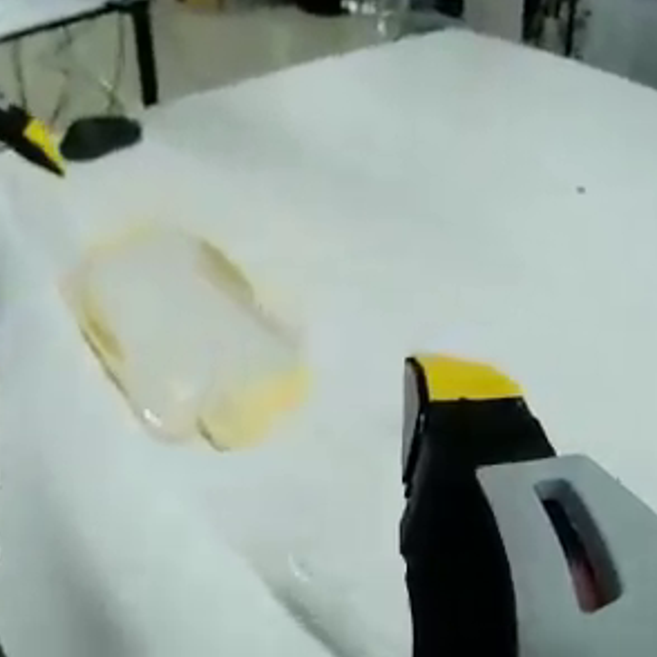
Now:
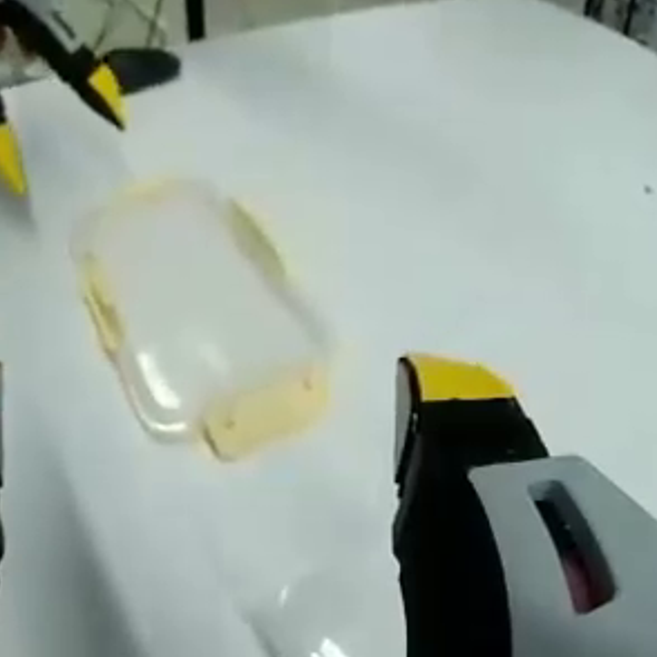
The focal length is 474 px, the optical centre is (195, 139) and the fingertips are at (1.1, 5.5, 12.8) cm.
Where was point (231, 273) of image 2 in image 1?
[209, 300]
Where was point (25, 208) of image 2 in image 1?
[19, 264]
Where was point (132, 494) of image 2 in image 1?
[146, 487]
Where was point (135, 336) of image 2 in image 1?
[133, 358]
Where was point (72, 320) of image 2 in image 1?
[73, 350]
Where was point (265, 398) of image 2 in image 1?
[254, 399]
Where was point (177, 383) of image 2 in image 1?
[173, 392]
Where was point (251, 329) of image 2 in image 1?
[233, 344]
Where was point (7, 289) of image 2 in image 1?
[11, 330]
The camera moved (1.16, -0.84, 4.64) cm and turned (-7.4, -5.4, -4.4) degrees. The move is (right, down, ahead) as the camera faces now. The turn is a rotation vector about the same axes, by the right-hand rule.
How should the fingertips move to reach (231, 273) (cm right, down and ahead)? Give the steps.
Match in image 1: (209, 300)
Lens distortion: too large to triangulate
Depth ≈ 27.6 cm
Right of the camera ≈ 2.1 cm
Down from the camera ≈ 8.1 cm
From the fingertips = (right, down, depth) - fingertips = (2.1, 8.1, 27.6) - (1.1, 5.5, 12.8) = (1.0, 2.6, 14.8) cm
Between the fingers? no
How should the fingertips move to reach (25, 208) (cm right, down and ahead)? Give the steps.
Match in image 1: (19, 264)
Lens distortion: too large to triangulate
Depth ≈ 33.5 cm
Right of the camera ≈ -12.7 cm
Down from the camera ≈ 5.2 cm
From the fingertips = (right, down, depth) - fingertips = (-12.7, 5.2, 33.5) - (1.1, 5.5, 12.8) = (-13.8, -0.3, 20.7) cm
Between the fingers? no
